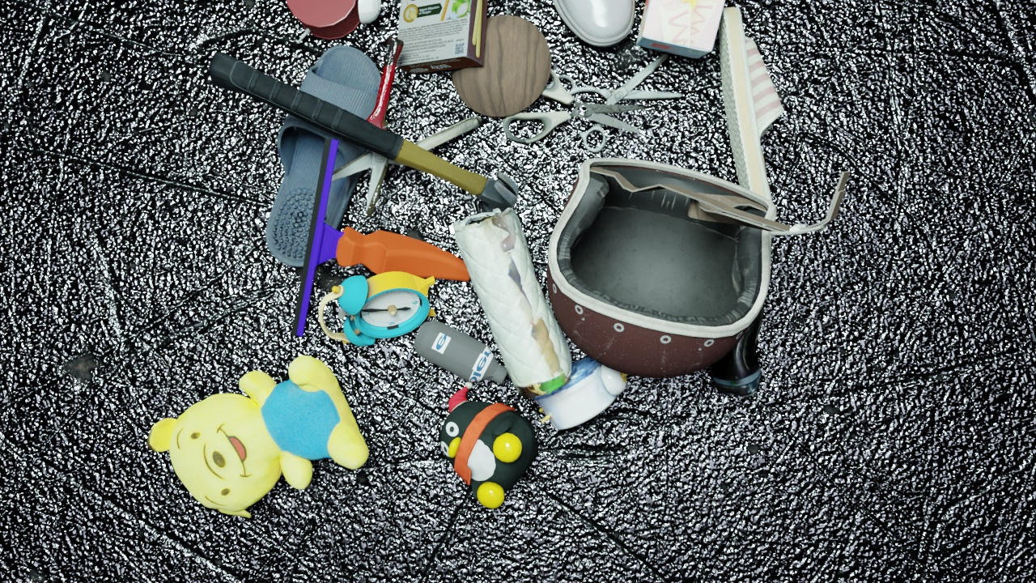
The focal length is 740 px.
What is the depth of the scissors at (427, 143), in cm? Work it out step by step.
Edges: (464, 119), (370, 215)
Physical size across the view ≈ 15.1 cm
Apparent size = √((464 − 370)² + (215 − 119)²) = 134 px
Depth = focal length × physical size / apparent size = 740 × 15.1 / 134 = 83.4 cm
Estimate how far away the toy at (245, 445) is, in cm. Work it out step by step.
Edges: (178, 476), (347, 400)
Physical size across the view ≈ 20.9 cm
Apparent size = √((347 − 178)² + (476 − 400)²) = 185 px
Depth = focal length × physical size / apparent size = 740 × 20.9 / 185 = 83.6 cm
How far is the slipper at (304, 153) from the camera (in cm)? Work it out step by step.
Edges: (351, 47), (285, 264)
Physical size across the view ≈ 25.8 cm
Apparent size = √((351 − 285)² + (264 − 47)²) = 227 px
Depth = focal length × physical size / apparent size = 740 × 25.8 / 227 = 84.1 cm
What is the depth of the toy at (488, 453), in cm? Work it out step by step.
Edges: (448, 402), (531, 463)
Physical size across the view ≈ 11.4 cm
Apparent size = √((531 − 448)² + (463 − 402)²) = 103 px
Depth = focal length × physical size / apparent size = 740 × 11.4 / 103 = 81.9 cm
